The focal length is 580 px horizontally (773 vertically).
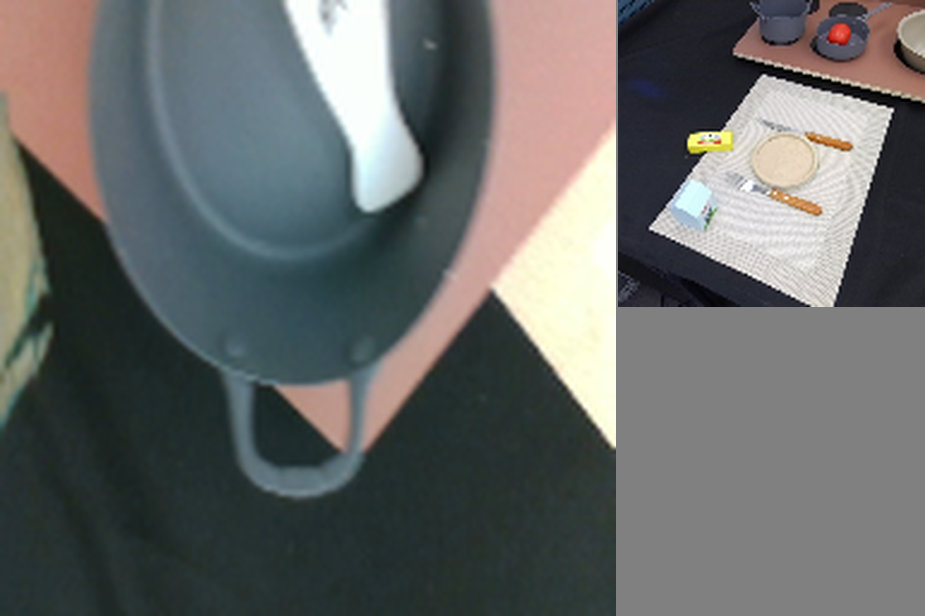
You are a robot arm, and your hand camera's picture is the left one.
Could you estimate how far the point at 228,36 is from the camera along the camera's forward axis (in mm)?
226

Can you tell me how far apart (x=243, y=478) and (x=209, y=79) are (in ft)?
0.50

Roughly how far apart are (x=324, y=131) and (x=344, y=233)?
33 mm

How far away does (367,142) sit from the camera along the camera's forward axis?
23.0cm

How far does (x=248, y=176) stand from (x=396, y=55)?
69 mm

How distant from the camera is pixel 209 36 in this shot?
226 mm

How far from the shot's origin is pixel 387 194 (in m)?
0.24

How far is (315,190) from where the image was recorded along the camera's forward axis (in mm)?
244

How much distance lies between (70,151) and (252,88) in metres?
0.08

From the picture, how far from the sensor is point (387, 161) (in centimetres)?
23.2

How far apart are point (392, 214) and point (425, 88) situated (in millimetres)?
38

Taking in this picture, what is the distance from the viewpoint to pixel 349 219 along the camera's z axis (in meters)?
0.25

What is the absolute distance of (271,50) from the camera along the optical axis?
0.748 ft

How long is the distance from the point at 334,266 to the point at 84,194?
0.11m

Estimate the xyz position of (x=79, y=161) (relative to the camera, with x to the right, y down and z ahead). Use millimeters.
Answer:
(-93, -47, 242)

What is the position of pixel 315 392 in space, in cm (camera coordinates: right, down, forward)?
(0.4, 2.7, 27.2)

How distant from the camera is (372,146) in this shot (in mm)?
231

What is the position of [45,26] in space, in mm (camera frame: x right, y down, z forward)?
(-99, -82, 225)
